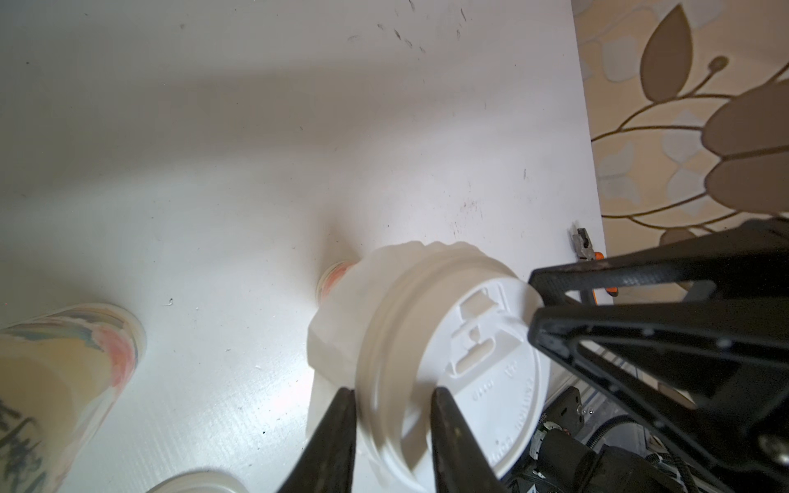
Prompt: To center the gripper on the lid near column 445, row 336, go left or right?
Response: right

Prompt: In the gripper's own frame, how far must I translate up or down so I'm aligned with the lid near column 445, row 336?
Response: up by 20 millimeters

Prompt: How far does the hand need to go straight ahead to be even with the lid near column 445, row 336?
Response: around 9 millimeters

